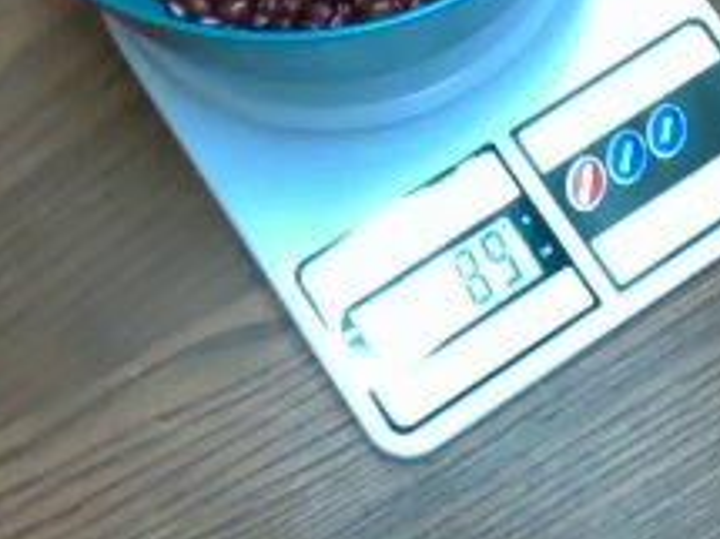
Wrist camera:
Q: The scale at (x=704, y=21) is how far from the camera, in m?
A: around 0.315 m
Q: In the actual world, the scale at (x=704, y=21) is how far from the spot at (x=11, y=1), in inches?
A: around 8.6 in
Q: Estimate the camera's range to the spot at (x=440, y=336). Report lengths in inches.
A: around 11.9 in
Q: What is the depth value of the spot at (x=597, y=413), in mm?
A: around 310 mm
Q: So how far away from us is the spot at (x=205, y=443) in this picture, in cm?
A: around 31.9 cm
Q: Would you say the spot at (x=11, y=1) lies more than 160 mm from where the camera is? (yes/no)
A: yes
